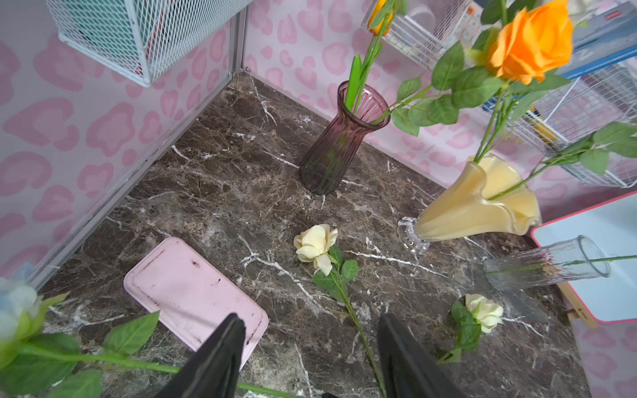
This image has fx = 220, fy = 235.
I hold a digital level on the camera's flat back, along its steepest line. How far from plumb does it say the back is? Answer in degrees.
54
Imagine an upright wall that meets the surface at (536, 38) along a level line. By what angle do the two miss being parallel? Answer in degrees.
40
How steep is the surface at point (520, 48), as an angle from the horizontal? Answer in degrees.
69
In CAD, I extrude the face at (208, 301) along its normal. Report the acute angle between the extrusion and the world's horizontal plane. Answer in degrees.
87
